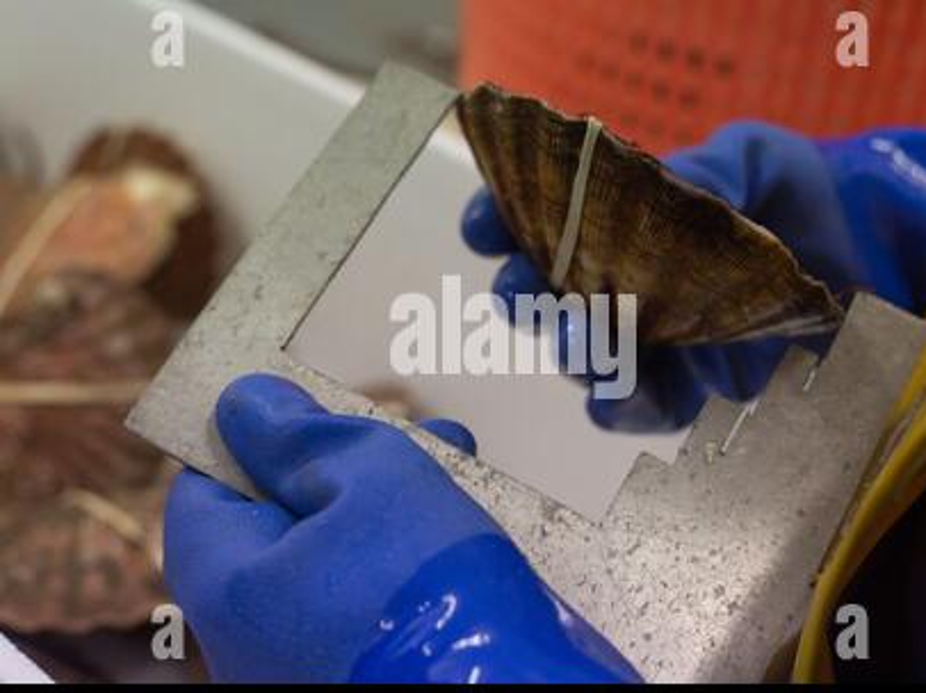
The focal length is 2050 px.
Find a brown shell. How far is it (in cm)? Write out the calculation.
Pixel: (637, 231)
Edge pixels: (459, 117), (815, 331)
Size in pixels = √((815 − 459)² + (331 − 117)²) = 415 px
Real size ≈ 12.0 cm
Distance = focal length × real size / size in pixels = 2050 × 12.0 / 415 = 59.3 cm
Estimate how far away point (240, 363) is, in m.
0.622
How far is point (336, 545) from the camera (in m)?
0.562
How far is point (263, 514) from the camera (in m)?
0.593
